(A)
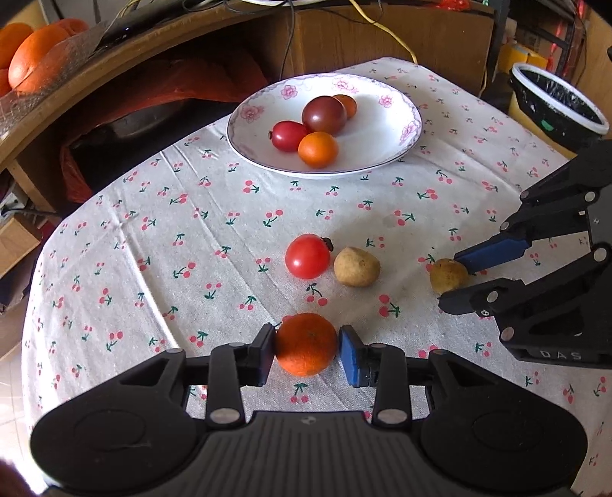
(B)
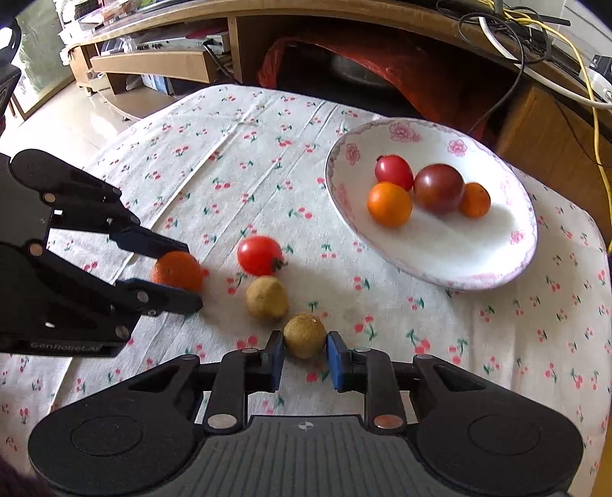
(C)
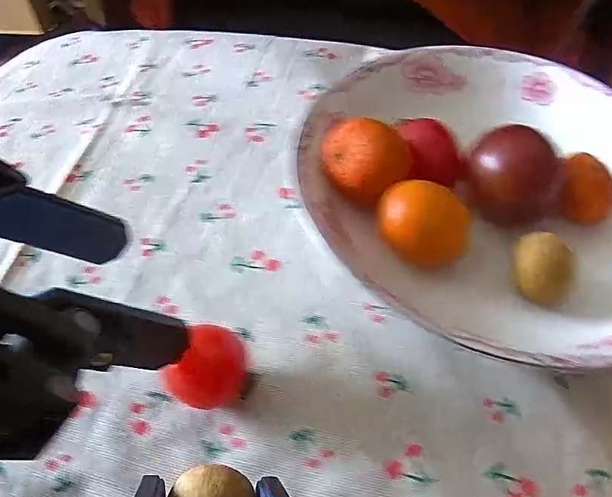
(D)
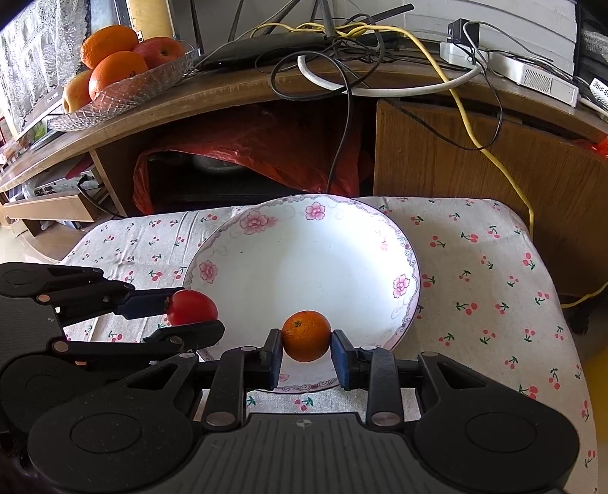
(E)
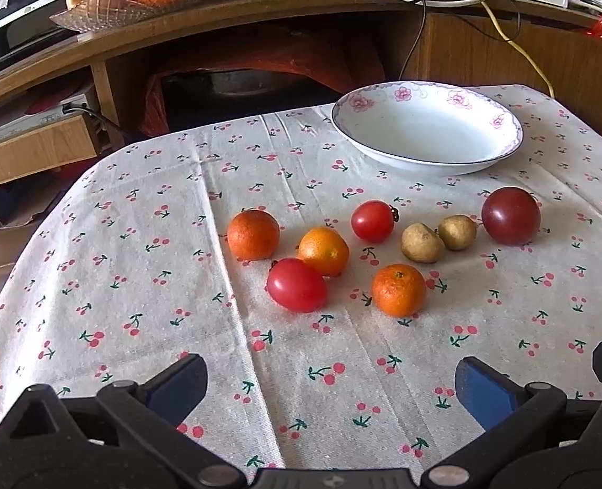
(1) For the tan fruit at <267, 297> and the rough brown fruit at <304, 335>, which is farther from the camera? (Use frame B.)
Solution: the tan fruit
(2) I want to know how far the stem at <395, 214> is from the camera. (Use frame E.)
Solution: 10.2 in
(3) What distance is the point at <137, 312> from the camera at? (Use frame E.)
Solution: 9.1 in
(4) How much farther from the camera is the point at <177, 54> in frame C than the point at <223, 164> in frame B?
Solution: 3.1 in
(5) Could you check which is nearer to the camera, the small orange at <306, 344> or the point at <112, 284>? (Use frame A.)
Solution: the small orange at <306, 344>
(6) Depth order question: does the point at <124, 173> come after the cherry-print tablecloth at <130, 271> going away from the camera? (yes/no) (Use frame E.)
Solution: yes
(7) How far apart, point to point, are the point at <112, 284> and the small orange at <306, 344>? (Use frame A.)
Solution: 6.8 in
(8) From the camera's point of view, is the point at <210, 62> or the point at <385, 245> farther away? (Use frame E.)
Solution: the point at <210, 62>
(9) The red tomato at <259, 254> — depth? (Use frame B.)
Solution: 7.1 in
